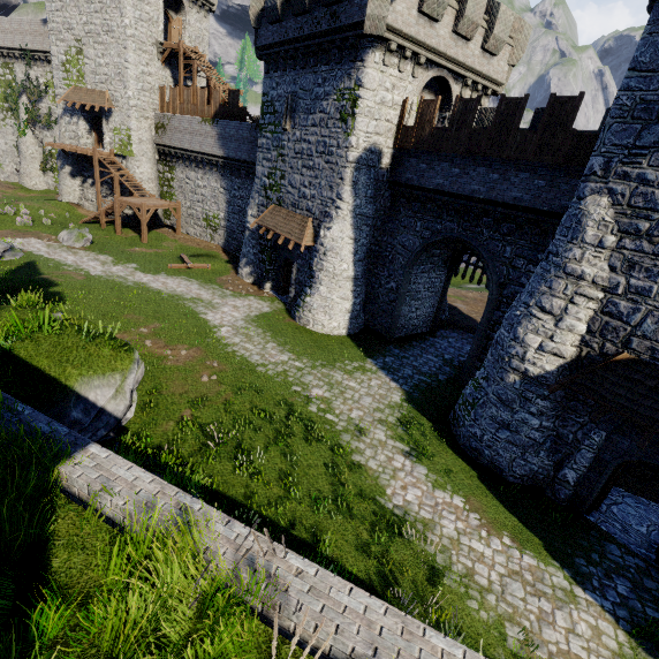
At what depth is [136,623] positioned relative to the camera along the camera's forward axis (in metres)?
2.99

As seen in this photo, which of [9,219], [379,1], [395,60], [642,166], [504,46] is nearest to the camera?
[642,166]

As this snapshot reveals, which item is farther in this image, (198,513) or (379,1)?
(379,1)

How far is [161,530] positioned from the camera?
12.5 ft

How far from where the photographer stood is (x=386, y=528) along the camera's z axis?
10194mm

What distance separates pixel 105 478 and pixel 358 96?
59.7 feet

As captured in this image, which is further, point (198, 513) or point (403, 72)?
point (403, 72)

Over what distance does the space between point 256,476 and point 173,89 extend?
115 feet

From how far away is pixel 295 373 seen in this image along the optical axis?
54.3ft

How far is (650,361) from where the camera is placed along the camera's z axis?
10.2m

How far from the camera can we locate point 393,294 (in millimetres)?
21184

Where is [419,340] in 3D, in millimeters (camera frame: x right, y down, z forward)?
(5454, 670, 22570)

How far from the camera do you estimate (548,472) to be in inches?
492

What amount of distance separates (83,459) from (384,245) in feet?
62.1

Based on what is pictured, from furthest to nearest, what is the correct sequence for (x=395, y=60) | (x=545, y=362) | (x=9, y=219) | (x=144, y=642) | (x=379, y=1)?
(x=9, y=219) → (x=395, y=60) → (x=379, y=1) → (x=545, y=362) → (x=144, y=642)

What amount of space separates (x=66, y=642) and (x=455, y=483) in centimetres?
1144

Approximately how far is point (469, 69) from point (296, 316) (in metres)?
15.8

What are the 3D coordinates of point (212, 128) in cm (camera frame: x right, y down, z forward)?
(-939, -1609, 2915)

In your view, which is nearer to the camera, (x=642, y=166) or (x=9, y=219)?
(x=642, y=166)

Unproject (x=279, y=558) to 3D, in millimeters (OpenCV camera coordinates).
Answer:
(-538, 2434, 3912)

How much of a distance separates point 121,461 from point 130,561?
150cm

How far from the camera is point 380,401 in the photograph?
15.8 meters

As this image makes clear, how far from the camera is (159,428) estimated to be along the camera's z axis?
39.5 ft
